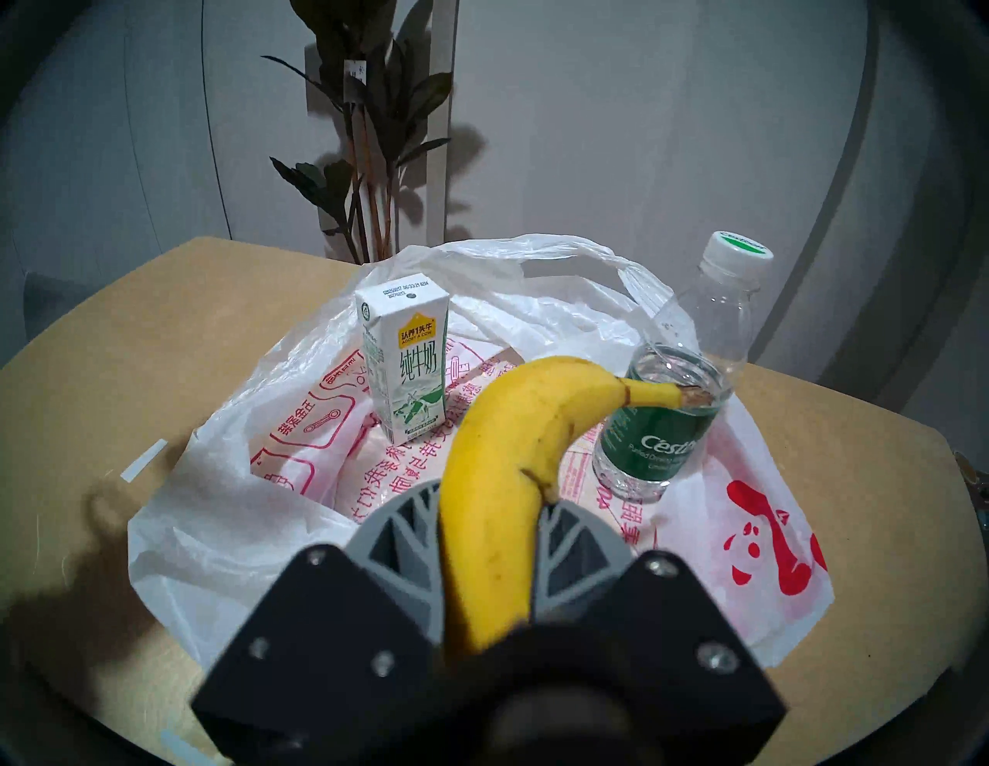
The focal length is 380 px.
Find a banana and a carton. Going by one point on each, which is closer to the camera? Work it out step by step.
Banana: pixel (508, 455), depth ≈ 10.2 cm
Carton: pixel (404, 364), depth ≈ 24.4 cm
Compare the depths: 10.2 < 24.4
Closer: banana
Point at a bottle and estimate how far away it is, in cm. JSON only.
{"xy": [682, 370], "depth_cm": 19.5}
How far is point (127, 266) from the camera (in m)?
1.954
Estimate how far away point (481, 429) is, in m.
0.109
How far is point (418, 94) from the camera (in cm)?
109.2
